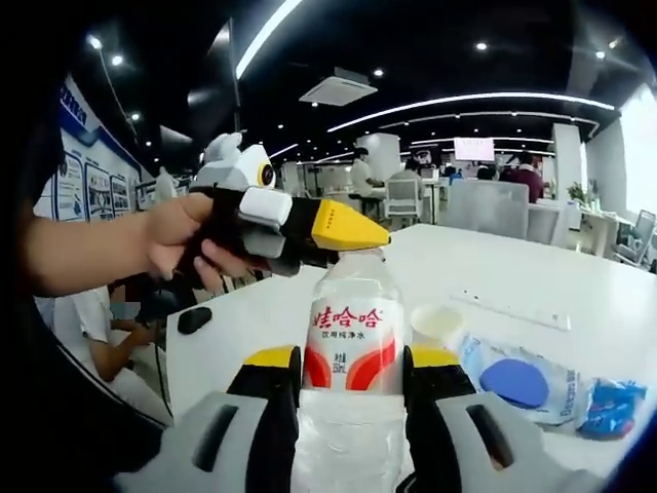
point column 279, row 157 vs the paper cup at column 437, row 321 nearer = the paper cup at column 437, row 321
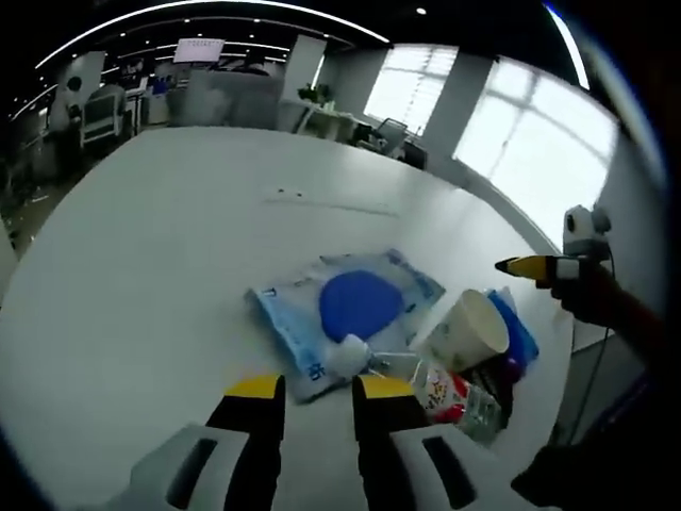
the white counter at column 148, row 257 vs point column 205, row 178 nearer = the white counter at column 148, row 257
